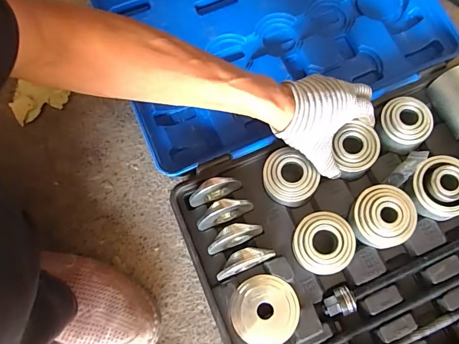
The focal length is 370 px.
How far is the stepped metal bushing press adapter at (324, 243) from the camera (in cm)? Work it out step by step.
Endpoints: (291, 243), (356, 243)
Real span ≈ 8.3 cm
Apparent span = 356 - 291 = 65 px
Distance from the camera = focal length · real span / apparent span = 370 · 8.3 / 65 = 47.2 cm
